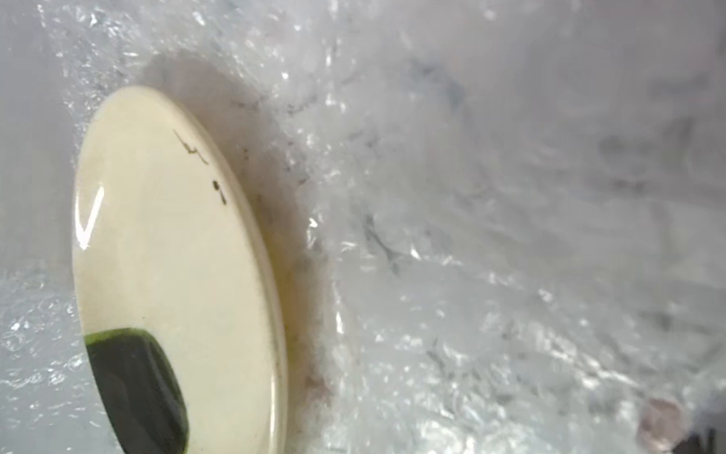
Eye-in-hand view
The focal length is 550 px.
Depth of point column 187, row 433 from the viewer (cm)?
Maybe 23.9 cm.

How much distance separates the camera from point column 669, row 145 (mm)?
Somewhere near 88 mm.

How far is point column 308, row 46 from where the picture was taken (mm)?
Close to 153 mm.

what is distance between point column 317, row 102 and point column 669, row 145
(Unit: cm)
Estimated: 9.4 cm.

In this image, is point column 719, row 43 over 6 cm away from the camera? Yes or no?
yes

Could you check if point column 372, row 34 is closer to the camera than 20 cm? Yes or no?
yes

